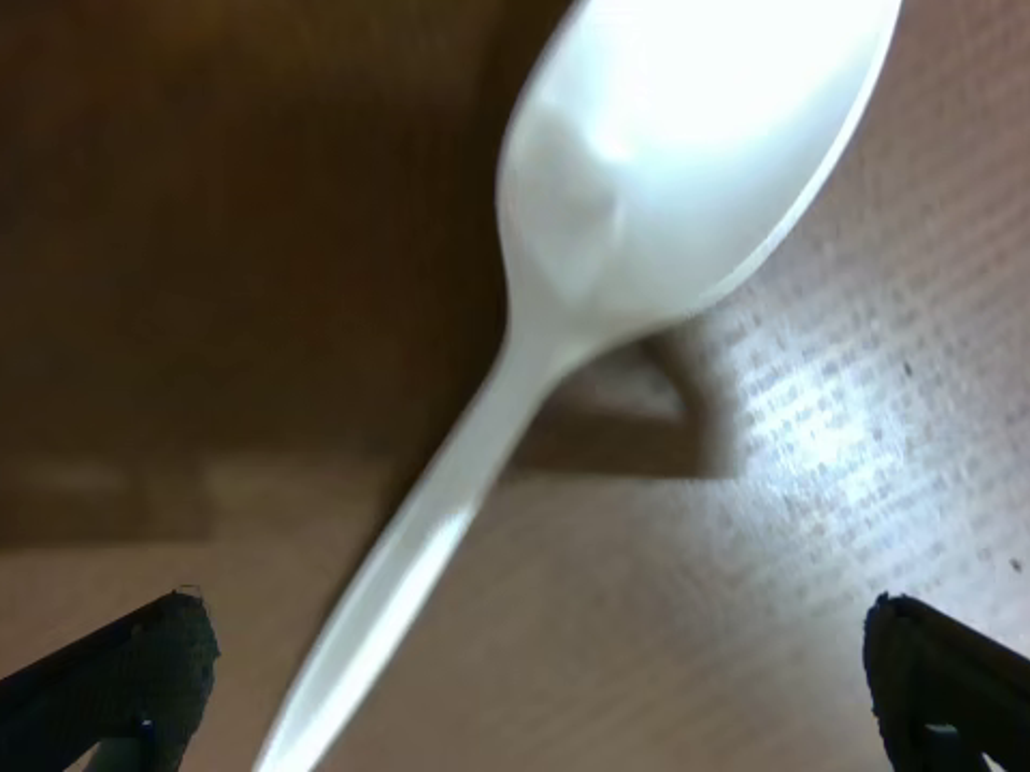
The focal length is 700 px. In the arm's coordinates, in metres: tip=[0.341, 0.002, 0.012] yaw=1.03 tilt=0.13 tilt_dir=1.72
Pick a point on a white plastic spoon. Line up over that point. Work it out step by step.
White plastic spoon: pixel (691, 104)
Spot straight below the gripper: (512, 537)
Error right in the image ≈ 0.021 m
Error up in the image ≈ 0.068 m
Image right, in the arm's axes = (cos(yaw), sin(yaw)) = (cos(1.03), sin(1.03)) = (0.515, 0.857)
Image up, in the arm's axes = (-sin(yaw), cos(yaw)) = (-0.857, 0.515)
Move = error right · image right + error up · image up = 0.021 · (0.515, 0.857) + 0.068 · (-0.857, 0.515) = (-0.047, 0.053) m
New position = tip + move = (0.341, 0.002) + (-0.047, 0.053) = (0.294, 0.055) m
Distance to move = √((-0.047)² + 0.053²) = 0.071 m
Already lined up (within 0.02 m)? 0.071 ≥ 0.02, so no
